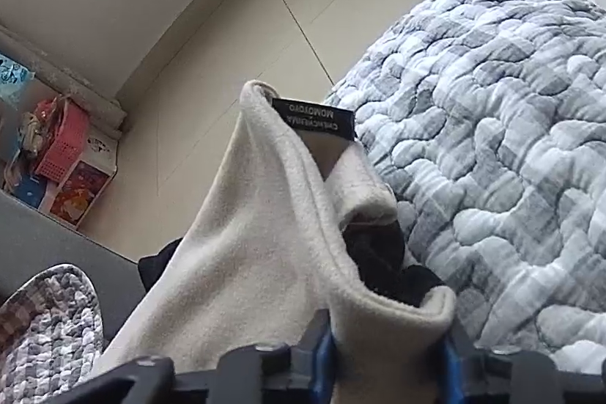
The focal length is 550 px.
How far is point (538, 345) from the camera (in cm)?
14.8
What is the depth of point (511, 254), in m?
0.17
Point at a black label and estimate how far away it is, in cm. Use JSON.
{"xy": [314, 117], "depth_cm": 18.1}
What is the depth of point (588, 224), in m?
0.16
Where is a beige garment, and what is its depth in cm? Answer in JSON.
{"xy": [261, 256], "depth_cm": 18.5}
